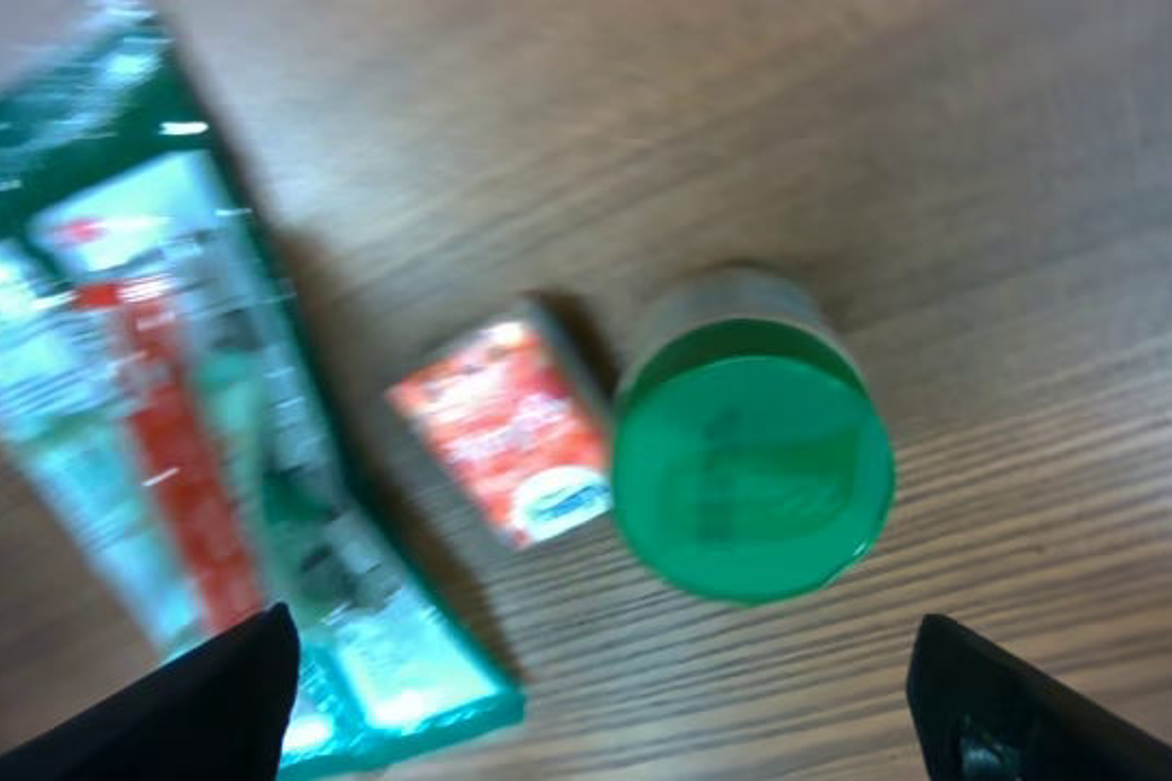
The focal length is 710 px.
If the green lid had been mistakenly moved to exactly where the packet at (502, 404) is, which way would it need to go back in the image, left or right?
right
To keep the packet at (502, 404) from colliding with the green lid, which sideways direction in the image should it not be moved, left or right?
right
